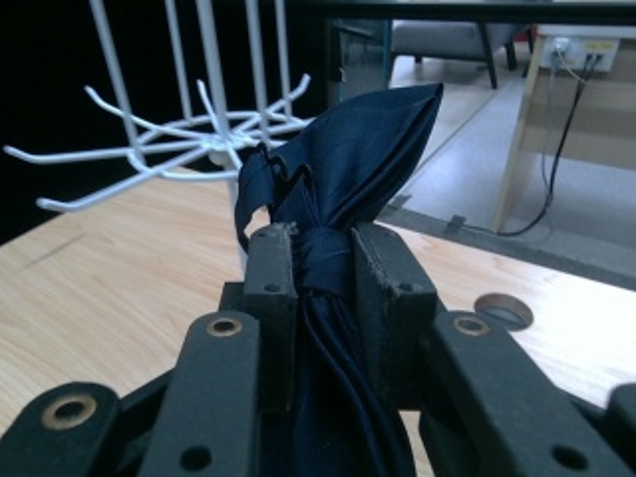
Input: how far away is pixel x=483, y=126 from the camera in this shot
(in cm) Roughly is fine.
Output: 241 cm
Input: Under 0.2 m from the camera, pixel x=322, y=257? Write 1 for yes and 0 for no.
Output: 1
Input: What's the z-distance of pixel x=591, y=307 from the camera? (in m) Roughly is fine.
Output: 0.40 m
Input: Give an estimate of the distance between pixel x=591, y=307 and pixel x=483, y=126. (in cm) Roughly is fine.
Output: 222 cm
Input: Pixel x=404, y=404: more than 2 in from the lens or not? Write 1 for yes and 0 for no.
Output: 1
